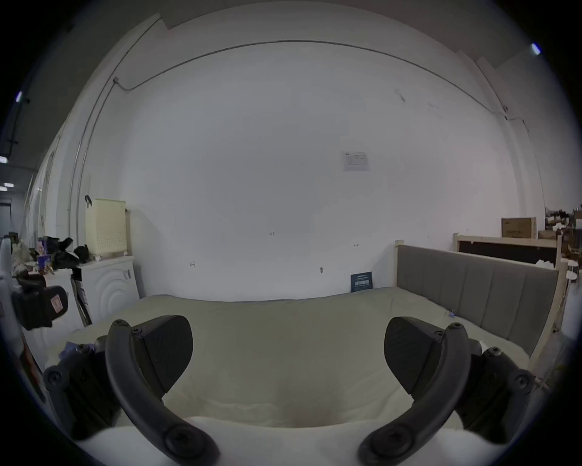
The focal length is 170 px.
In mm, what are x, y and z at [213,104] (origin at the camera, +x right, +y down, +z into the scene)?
(-694, -1156, 1169)

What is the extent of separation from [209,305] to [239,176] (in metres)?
0.943

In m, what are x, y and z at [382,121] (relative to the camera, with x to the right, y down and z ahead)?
(0.809, -0.987, 1.180)

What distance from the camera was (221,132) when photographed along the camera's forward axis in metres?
1.177

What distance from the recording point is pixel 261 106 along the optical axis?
3.853 feet

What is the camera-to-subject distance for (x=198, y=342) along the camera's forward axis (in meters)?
0.592

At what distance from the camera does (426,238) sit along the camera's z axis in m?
1.203

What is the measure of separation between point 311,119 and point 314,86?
412mm

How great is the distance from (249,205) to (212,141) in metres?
0.638

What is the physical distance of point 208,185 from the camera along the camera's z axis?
1.178 metres

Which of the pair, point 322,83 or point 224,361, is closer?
point 224,361

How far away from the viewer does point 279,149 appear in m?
1.182

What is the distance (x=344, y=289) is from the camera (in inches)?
46.88

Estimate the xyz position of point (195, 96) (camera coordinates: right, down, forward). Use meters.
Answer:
(-0.934, -1.335, 1.160)

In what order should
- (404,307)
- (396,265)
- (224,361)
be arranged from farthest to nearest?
(396,265), (404,307), (224,361)

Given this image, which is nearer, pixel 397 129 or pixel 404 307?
pixel 404 307

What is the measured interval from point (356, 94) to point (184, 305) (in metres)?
2.241

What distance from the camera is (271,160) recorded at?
1182 millimetres

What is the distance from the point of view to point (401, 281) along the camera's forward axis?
103.0 cm

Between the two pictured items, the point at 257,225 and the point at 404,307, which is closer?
the point at 404,307

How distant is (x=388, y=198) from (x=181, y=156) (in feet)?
5.659

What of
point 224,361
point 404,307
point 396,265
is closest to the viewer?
point 224,361

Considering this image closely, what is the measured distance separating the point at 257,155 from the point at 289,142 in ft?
0.842
